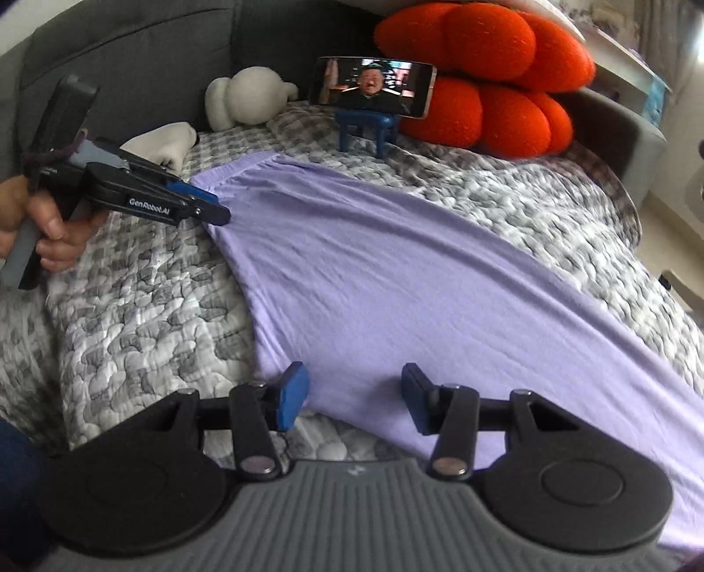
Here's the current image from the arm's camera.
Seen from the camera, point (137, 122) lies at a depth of four hundred seventy-eight millimetres.
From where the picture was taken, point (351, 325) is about one hundred eighty-six millimetres away.
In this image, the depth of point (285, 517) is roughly forty-one millimetres.
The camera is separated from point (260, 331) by one hundred eighty millimetres.
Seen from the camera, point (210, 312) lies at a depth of two hundred millimetres.
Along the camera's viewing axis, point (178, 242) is two hundred seventy-four millimetres out.
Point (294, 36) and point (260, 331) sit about six hundred fifty-two millimetres from each other.
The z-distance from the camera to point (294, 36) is five hundred nineteen millimetres.
